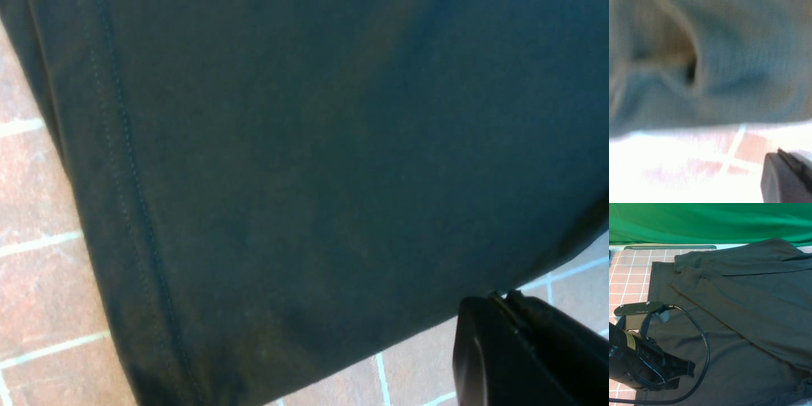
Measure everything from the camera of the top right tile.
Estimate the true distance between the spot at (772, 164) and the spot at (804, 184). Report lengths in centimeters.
around 1.3 centimeters
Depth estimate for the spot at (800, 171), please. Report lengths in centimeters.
around 9.7 centimeters
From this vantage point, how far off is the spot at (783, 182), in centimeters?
around 9.1 centimeters
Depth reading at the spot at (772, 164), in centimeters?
around 10.0 centimeters
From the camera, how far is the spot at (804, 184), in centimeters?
around 9.3 centimeters
